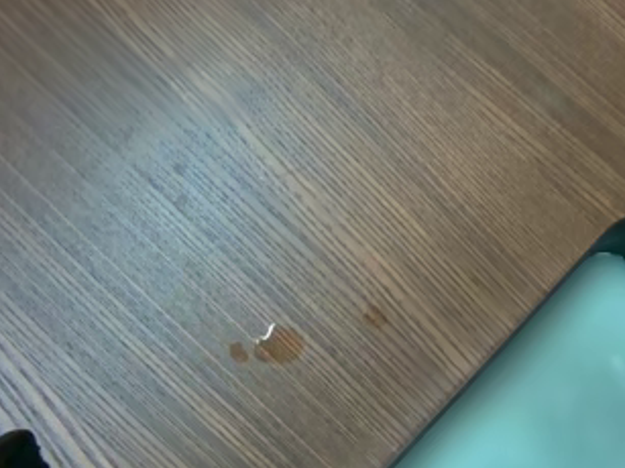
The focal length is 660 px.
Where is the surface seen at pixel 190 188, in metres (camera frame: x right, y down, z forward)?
(-0.052, -0.020, 0.292)

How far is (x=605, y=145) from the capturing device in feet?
1.000

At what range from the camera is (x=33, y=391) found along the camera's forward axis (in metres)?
0.271

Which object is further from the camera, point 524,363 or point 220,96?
point 220,96

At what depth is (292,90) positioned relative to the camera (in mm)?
304

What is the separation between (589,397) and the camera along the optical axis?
275mm

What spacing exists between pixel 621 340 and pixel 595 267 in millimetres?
34

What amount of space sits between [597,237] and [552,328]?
50 millimetres

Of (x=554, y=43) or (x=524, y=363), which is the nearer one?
(x=524, y=363)

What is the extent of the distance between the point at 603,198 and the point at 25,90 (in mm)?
264

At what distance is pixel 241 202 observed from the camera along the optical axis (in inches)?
11.47

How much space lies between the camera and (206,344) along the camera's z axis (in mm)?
277

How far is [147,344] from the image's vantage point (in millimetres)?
276

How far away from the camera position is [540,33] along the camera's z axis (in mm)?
317

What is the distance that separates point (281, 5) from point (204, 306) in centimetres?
14.5

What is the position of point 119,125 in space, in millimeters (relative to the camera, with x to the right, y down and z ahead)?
(-83, -47, 297)

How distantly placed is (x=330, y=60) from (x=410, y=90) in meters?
0.040

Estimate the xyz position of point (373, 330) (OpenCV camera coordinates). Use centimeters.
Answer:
(2.7, 4.1, 28.1)

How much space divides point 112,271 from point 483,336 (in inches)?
6.25

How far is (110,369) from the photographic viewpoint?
0.898 ft

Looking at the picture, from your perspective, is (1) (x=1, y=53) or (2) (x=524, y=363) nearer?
(2) (x=524, y=363)
